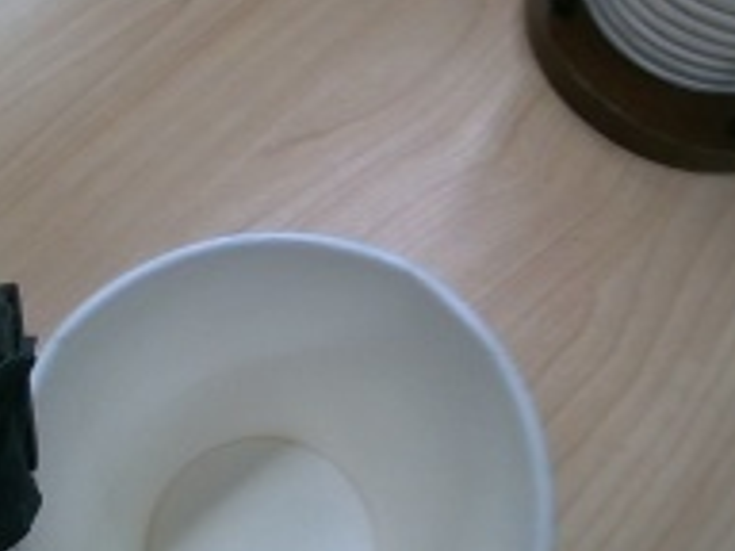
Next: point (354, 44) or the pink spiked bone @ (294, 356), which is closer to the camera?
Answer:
not in frame
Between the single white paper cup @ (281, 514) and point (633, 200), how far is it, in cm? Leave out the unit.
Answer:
13.7
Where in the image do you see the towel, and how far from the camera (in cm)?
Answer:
not found
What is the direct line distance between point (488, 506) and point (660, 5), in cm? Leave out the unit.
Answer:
16.5
